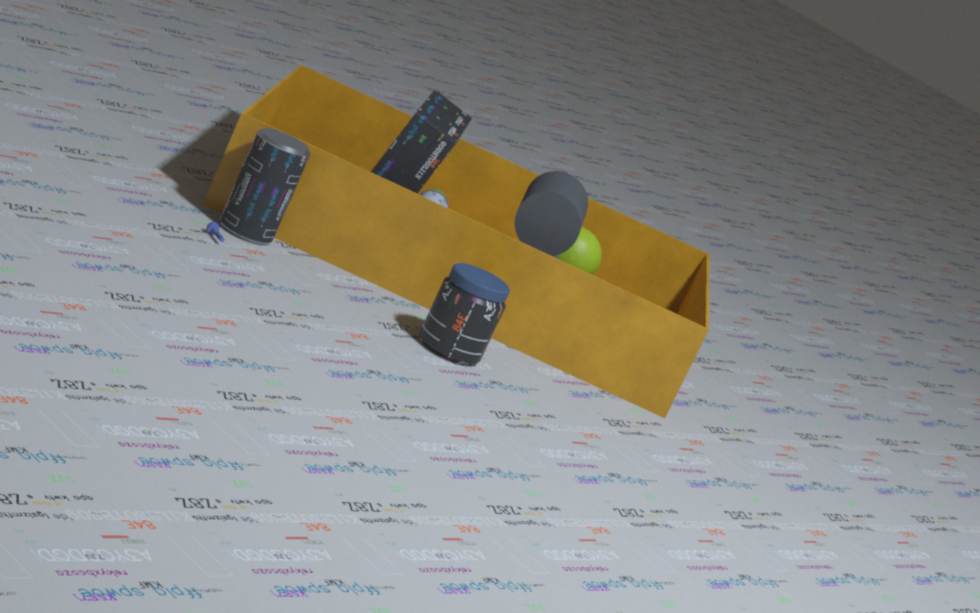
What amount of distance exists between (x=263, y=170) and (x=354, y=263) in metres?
0.168

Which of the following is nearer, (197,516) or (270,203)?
(197,516)

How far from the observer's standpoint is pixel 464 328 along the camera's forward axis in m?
2.542

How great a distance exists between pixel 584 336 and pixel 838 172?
2.429 metres

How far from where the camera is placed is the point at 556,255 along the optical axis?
9.199 feet

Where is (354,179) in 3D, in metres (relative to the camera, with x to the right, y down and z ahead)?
(-0.157, -0.148, 2.679)

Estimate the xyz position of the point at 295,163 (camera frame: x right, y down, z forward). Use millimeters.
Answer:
(-221, -163, 2622)

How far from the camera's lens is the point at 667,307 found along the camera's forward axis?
121.59 inches

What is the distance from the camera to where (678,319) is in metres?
2.684

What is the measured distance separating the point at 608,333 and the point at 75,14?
105.8 cm

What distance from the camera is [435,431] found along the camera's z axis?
232.4 cm

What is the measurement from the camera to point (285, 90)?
9.763 ft

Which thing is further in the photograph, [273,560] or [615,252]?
[615,252]

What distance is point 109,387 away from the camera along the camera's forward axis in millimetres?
2056

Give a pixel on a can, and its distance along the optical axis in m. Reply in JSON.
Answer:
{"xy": [265, 186], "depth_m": 2.621}

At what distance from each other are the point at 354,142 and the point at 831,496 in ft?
2.677

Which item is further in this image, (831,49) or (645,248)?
(831,49)

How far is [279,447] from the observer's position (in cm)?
210.0

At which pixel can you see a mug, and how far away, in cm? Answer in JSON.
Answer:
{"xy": [552, 213], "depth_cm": 270.7}
